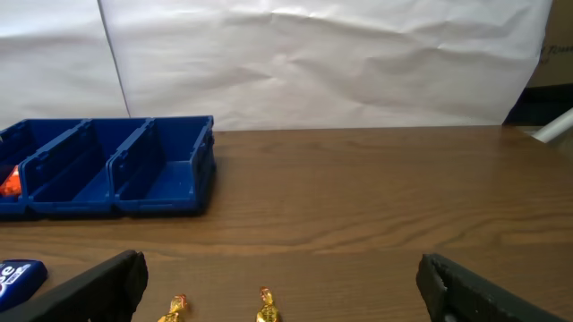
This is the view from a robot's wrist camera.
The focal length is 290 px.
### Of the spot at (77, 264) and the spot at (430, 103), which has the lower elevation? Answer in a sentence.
The one that's lower is the spot at (77, 264).

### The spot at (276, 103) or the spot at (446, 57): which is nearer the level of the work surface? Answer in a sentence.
The one that's lower is the spot at (276, 103).

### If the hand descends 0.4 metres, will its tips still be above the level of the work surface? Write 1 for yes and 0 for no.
0

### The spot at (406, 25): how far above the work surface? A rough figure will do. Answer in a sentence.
The spot at (406, 25) is 0.20 metres above the work surface.

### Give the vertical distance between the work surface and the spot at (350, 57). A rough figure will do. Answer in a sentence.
Measured up from the work surface, the spot at (350, 57) is at 0.15 metres.

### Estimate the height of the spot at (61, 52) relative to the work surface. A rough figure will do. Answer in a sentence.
The spot at (61, 52) is 0.16 metres above the work surface.

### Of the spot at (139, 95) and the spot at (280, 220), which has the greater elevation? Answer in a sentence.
Of the spot at (139, 95) and the spot at (280, 220), the spot at (139, 95) is higher.

